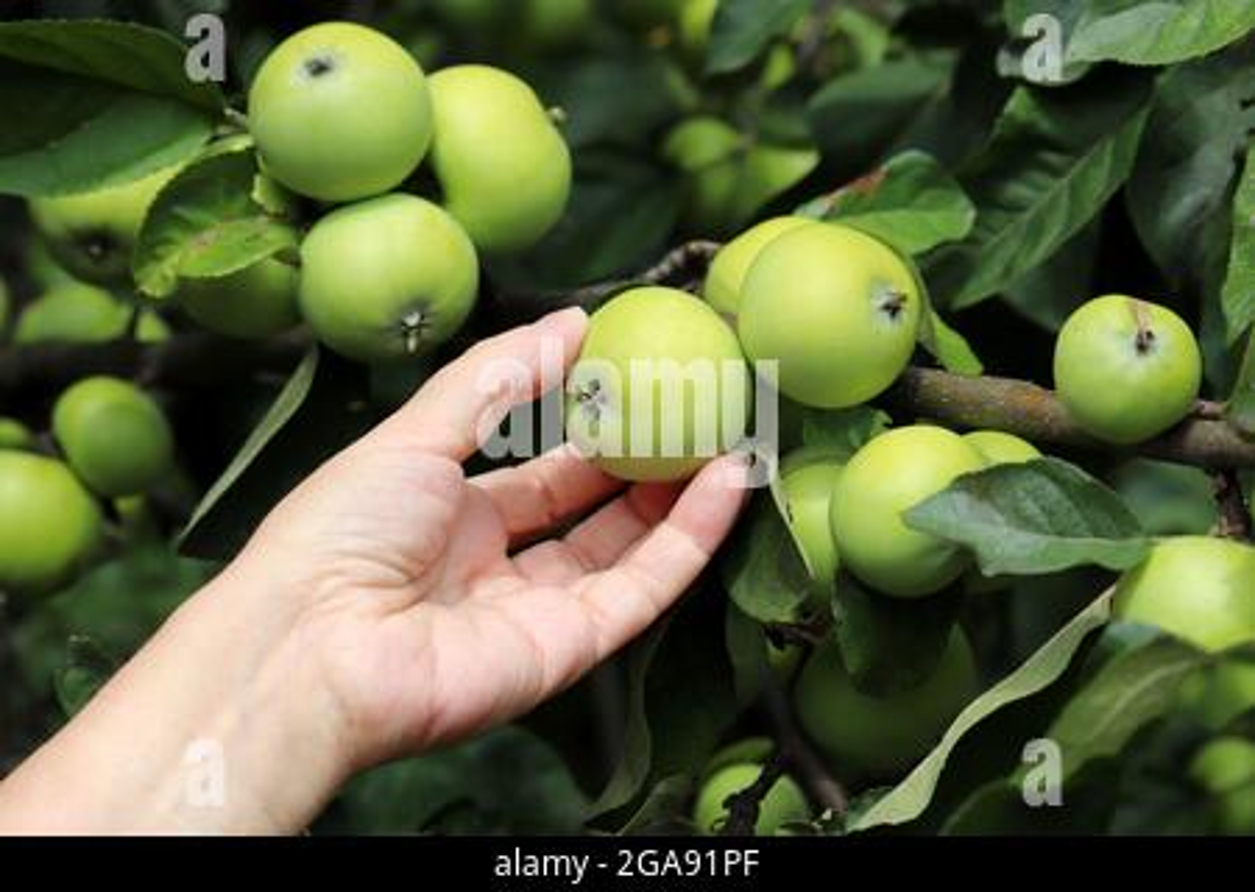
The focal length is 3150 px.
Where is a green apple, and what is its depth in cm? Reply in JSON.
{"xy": [656, 386], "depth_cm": 96.3}
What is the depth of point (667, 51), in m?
1.372
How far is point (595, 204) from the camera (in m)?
1.286
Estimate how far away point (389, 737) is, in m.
0.968
